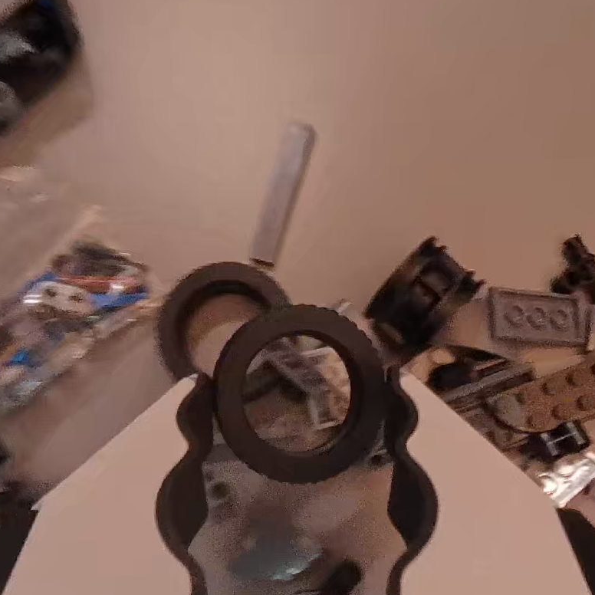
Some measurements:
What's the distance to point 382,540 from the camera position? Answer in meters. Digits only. 0.181
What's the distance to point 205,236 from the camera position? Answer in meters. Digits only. 0.213
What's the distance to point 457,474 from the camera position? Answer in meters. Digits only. 0.095
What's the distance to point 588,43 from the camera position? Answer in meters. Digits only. 0.229
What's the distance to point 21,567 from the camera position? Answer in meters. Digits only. 0.076
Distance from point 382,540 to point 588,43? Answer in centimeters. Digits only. 17.7
